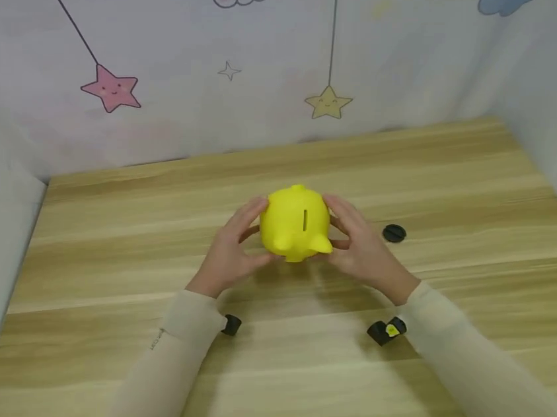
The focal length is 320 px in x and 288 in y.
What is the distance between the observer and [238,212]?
45.1cm

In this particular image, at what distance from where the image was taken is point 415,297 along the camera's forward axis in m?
0.403

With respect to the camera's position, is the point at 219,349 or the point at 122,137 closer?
the point at 219,349

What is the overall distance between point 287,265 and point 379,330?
18.1 centimetres

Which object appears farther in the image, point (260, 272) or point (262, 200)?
point (260, 272)

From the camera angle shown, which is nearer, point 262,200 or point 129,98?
point 262,200

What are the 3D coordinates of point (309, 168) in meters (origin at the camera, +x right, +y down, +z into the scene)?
(0.060, -0.087, 0.659)

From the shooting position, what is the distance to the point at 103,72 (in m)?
0.535

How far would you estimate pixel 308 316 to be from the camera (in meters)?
0.506

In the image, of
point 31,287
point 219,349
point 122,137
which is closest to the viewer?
point 219,349

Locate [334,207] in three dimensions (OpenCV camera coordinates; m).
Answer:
(0.074, -0.001, 0.450)

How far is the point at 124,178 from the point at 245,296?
39.3cm

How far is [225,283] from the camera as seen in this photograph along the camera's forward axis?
1.411ft

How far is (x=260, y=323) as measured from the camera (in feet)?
1.641

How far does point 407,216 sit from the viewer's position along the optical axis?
0.609 m

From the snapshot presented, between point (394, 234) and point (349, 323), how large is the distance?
19.3 cm

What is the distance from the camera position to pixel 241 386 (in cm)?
44.6

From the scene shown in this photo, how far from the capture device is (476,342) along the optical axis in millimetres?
393

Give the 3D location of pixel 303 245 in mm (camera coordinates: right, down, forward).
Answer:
(32, 55, 433)

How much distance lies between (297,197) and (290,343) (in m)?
0.243

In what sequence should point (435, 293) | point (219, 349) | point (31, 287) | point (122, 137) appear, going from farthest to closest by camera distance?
point (122, 137)
point (31, 287)
point (219, 349)
point (435, 293)

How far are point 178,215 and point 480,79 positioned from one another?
2.027ft

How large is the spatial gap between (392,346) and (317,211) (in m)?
0.254
